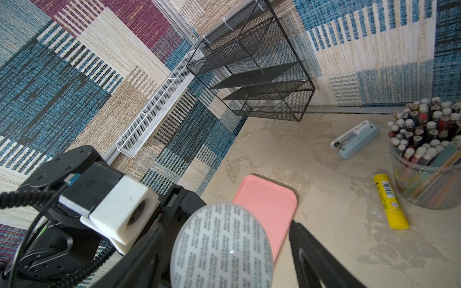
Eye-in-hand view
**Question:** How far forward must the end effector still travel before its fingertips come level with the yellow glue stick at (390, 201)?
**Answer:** 17.4 centimetres

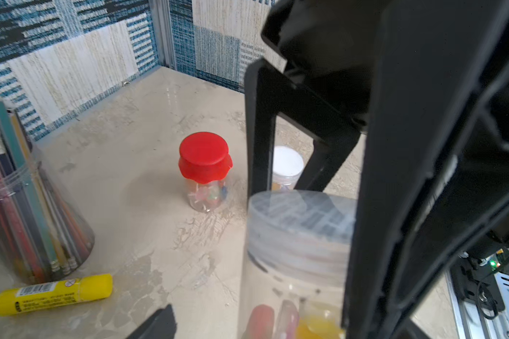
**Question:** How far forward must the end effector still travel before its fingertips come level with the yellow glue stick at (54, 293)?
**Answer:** 11.6 centimetres

